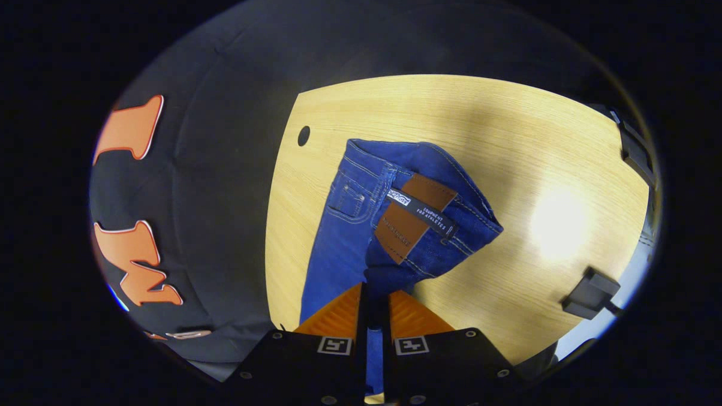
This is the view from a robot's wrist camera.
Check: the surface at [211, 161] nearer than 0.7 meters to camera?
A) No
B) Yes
B
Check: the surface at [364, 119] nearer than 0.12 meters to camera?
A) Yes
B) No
B
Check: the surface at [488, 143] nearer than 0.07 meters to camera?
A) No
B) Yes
A
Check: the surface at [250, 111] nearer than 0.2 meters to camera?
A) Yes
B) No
B
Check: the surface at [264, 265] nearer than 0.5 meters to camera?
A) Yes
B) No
B
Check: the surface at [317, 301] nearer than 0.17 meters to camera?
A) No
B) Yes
A
